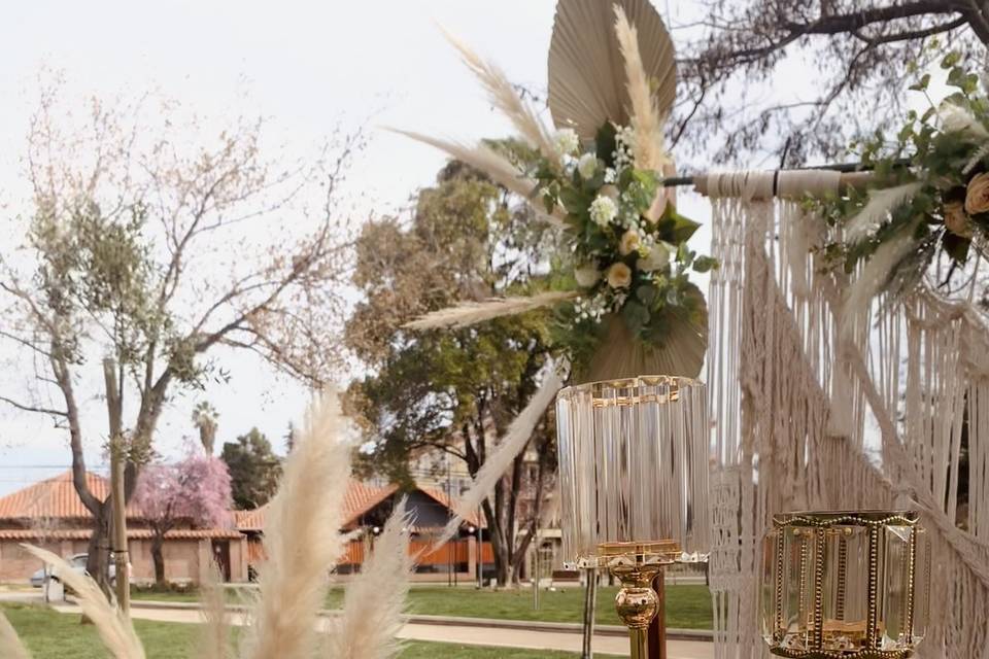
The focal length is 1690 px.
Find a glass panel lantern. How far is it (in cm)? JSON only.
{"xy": [633, 466], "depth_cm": 239.9}
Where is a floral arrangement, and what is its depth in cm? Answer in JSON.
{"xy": [618, 235], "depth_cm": 323.7}
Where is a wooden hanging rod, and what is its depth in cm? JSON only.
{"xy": [844, 169], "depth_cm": 324.2}
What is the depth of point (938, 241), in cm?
299.8
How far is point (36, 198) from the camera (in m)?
3.099
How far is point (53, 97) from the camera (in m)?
3.116
